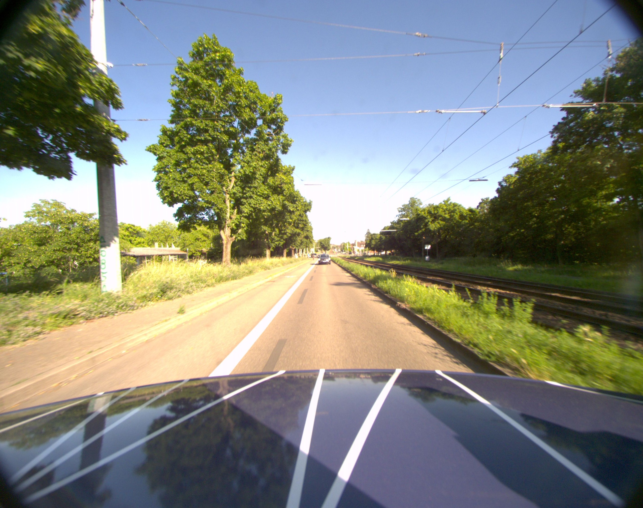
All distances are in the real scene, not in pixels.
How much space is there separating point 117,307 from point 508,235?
35571mm

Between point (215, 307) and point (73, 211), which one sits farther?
point (73, 211)

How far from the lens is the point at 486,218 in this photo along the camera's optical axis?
118ft

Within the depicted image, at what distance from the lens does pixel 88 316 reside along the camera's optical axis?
5243 millimetres

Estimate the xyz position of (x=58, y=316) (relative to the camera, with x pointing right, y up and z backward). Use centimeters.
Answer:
(-558, -126, -478)

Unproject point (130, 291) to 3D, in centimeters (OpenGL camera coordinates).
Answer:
(-594, -109, -698)

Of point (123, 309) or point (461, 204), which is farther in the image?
point (461, 204)

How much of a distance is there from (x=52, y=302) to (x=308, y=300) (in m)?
7.19

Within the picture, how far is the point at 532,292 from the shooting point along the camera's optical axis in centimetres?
951

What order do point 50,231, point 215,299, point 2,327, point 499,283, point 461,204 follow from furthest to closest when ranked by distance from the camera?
point 461,204
point 50,231
point 499,283
point 215,299
point 2,327

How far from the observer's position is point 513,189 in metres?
23.9

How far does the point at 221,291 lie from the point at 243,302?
2.22 m

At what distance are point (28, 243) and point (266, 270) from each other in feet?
95.5

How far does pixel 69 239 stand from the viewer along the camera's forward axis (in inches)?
897

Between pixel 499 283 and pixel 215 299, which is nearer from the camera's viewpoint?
pixel 215 299

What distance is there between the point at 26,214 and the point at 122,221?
5550cm

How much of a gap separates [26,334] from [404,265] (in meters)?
27.5

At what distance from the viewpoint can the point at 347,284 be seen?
12.1 meters

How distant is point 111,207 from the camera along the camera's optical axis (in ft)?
23.2

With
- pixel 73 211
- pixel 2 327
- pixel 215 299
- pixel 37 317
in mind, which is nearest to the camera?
pixel 2 327

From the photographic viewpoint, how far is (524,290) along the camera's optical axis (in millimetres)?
9923

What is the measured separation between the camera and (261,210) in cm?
1688

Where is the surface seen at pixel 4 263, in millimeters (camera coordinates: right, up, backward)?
(-32328, -684, -22964)
